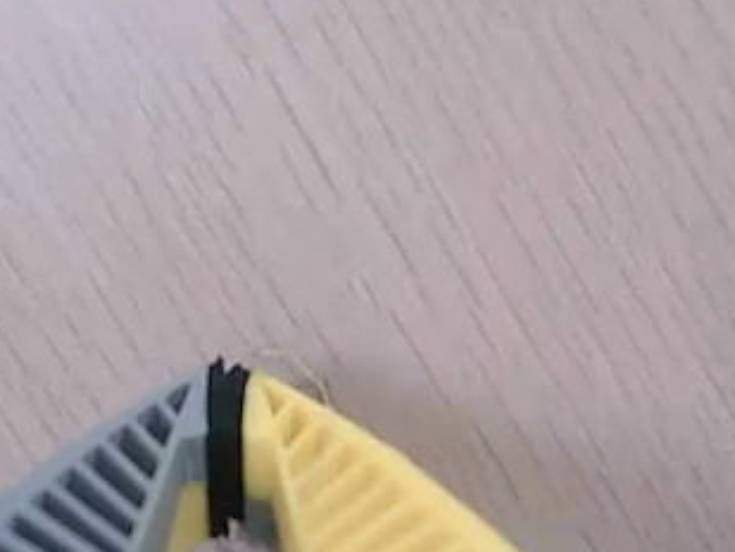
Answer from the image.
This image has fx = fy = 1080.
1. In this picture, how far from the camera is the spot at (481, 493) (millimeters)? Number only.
138
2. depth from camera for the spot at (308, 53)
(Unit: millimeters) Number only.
130
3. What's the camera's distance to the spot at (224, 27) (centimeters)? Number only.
13.0
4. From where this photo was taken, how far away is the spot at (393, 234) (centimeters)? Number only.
13.4
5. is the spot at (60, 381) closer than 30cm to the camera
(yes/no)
Yes.
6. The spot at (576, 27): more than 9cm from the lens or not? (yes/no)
Yes.
